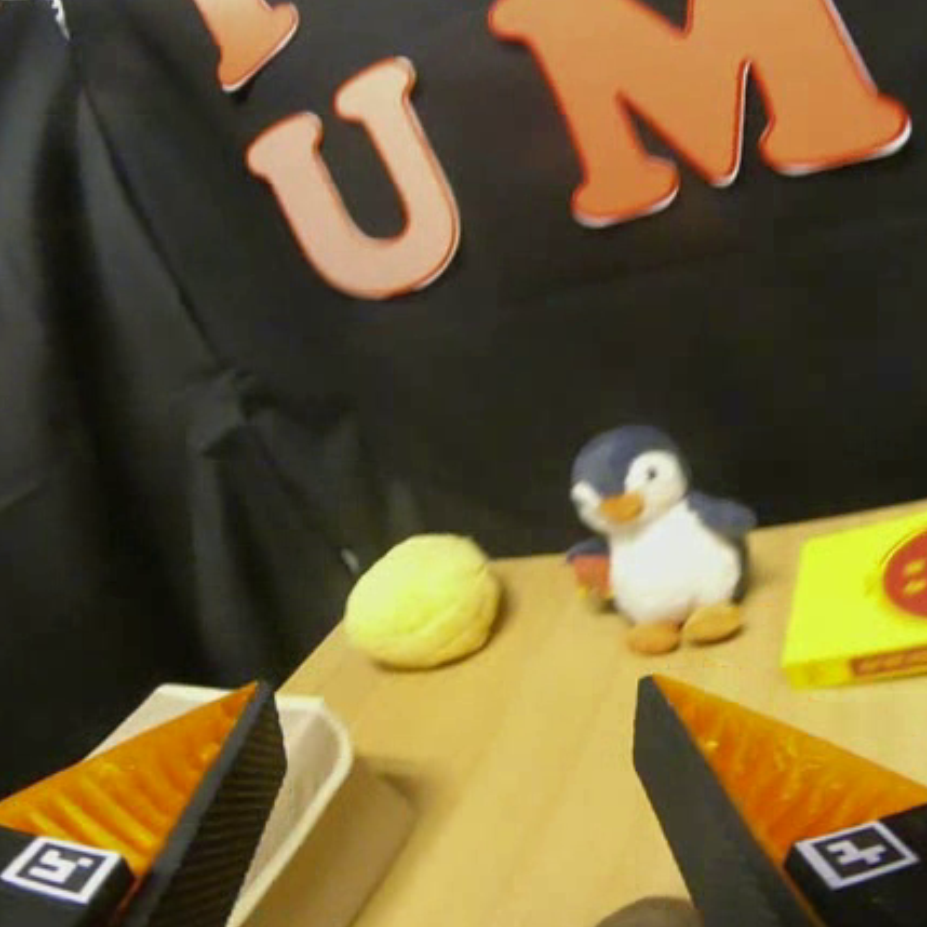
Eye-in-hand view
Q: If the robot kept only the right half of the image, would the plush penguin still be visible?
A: yes
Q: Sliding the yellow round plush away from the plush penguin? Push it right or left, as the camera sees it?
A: left
